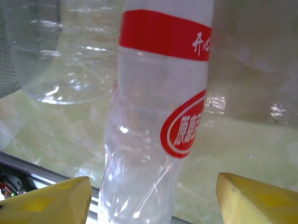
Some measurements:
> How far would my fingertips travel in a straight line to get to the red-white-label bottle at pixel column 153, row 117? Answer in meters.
0.038
